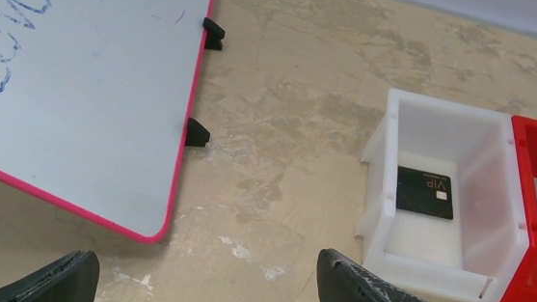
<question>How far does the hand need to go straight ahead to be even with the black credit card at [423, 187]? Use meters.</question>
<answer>About 0.217 m, forward only.</answer>
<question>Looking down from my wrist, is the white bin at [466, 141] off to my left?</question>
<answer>no</answer>
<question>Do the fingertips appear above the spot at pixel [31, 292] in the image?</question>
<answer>Yes.</answer>
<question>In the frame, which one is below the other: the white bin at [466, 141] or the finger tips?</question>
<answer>The finger tips appear below the white bin at [466, 141] in the frame.</answer>
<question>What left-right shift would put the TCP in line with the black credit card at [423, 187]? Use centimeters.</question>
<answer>For the black credit card at [423, 187]: 21.7 cm to the right.</answer>
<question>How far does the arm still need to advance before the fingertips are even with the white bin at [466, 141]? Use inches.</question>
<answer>Looks like 9.6 in.</answer>
